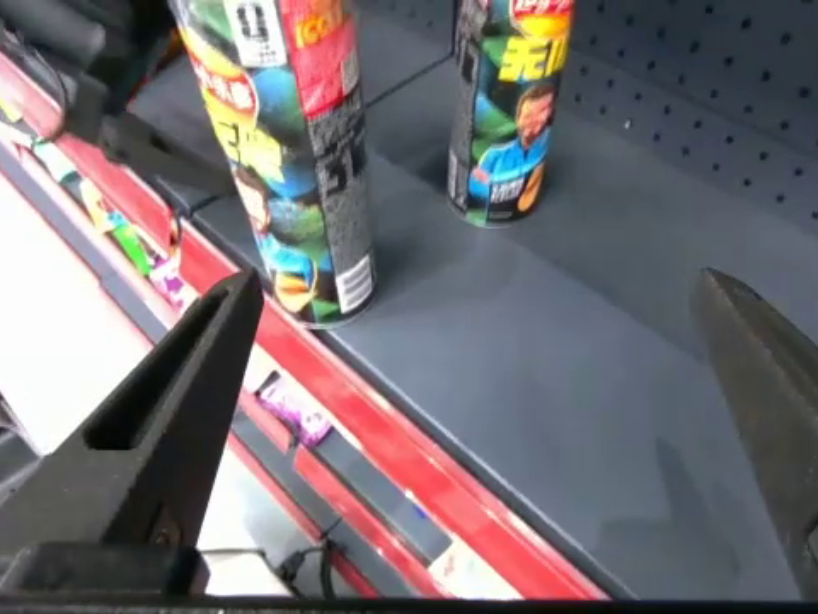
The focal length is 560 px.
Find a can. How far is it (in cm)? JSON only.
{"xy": [510, 31], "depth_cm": 27.2}
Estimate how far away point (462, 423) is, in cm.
30.6
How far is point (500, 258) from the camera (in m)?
0.375
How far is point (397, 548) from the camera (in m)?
0.663
